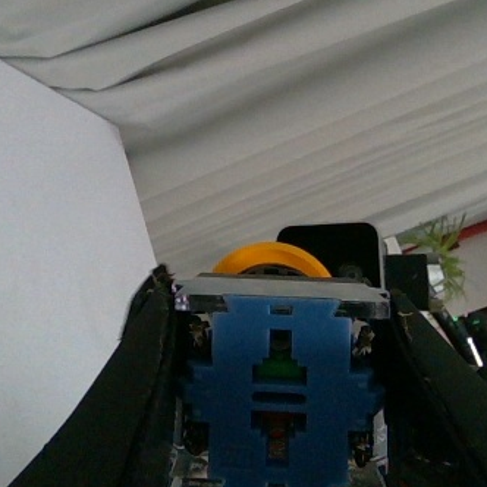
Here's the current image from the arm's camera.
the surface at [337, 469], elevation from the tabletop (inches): 12.7
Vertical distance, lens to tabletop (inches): 13.3
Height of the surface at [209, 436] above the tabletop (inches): 12.1
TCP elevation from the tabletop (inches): 12.6
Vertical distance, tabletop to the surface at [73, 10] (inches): 5.1
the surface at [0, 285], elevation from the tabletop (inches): 0.0
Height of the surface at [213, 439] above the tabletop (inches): 12.1
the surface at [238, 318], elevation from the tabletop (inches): 12.5
